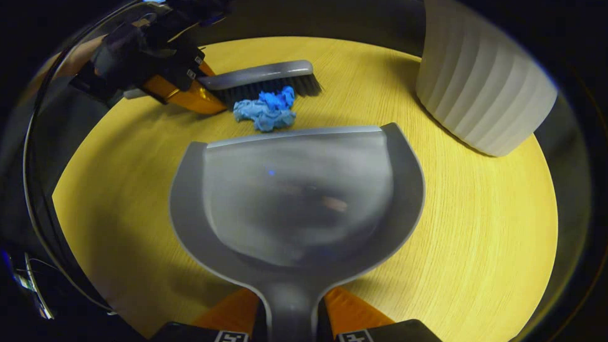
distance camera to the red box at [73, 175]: Red box not visible.
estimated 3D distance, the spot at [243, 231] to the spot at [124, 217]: 17.2 centimetres.
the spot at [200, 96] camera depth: 18.5 centimetres.
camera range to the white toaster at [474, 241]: Not found.
